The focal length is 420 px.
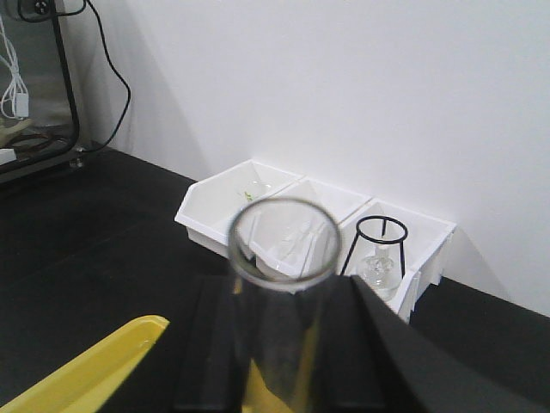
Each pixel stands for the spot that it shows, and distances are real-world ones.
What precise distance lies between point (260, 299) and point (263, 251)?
0.044 feet

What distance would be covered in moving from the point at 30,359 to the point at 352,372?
0.666 metres

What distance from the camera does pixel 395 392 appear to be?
0.237ft

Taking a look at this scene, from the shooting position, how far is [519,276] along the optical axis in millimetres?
690

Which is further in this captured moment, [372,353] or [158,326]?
[158,326]

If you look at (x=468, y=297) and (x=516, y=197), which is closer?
(x=516, y=197)

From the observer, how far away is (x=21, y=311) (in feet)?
2.265

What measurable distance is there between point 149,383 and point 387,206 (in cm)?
75.0

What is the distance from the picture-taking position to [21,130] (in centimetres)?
109.1

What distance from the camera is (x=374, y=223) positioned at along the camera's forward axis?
715 millimetres

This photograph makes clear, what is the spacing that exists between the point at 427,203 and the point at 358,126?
0.598 feet

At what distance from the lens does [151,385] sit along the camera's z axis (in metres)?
0.074

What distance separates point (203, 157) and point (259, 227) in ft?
3.275

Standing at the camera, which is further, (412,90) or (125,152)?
(125,152)

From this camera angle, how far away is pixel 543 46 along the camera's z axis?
1.850ft

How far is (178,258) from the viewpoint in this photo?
0.821 meters

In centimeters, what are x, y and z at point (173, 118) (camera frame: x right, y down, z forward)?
(-26.2, -19.4, 110.1)

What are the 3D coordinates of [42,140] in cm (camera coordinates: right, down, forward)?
(-61.3, -13.9, 113.0)

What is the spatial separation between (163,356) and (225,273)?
0.710 m

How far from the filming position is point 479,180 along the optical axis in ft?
2.215

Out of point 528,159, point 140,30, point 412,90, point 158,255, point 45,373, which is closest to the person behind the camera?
point 45,373

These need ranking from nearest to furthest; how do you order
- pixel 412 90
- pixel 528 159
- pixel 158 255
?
1. pixel 528 159
2. pixel 412 90
3. pixel 158 255

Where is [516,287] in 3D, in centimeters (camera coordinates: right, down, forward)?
(39.6, 15.5, 70.1)
